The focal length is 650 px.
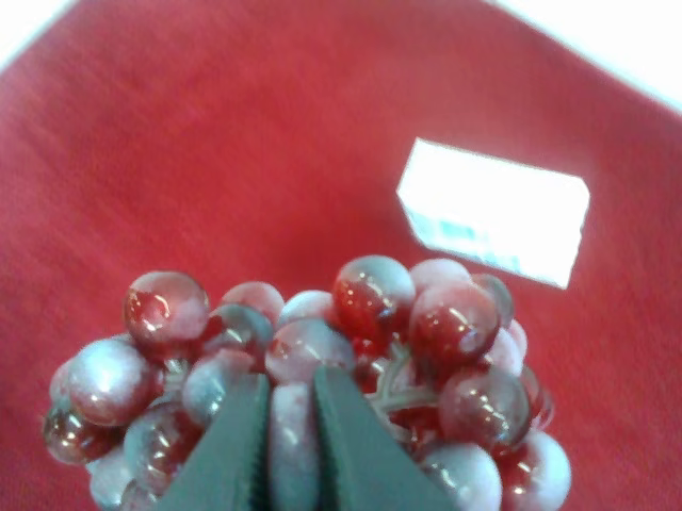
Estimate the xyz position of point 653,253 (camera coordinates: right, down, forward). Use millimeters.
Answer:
(196, -10, 422)

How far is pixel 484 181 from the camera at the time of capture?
39.5cm

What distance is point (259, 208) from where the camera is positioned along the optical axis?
0.508m

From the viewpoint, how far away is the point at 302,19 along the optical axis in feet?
1.902

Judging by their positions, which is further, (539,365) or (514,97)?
(514,97)

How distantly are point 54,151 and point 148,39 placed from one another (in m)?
0.135

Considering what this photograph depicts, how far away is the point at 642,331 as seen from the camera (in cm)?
40.4

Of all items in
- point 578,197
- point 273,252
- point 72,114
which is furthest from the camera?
point 72,114

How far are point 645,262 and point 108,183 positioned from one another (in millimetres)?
418

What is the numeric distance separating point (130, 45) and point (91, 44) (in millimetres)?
43

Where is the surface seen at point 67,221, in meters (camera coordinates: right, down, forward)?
(-0.232, -0.039, 0.546)

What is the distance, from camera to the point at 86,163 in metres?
0.568

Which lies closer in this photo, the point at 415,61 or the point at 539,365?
the point at 539,365

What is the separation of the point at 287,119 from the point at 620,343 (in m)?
0.305

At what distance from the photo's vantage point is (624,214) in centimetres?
43.7

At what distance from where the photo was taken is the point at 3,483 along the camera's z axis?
0.458 meters

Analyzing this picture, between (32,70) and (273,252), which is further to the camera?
(32,70)

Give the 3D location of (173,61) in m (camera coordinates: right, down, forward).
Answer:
(-0.157, -0.188, 0.595)

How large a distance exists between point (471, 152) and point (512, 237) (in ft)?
0.381

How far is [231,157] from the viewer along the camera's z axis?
535 millimetres

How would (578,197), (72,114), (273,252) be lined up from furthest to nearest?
1. (72,114)
2. (273,252)
3. (578,197)

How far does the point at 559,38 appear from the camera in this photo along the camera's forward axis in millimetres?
506

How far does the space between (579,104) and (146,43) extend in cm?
39.0
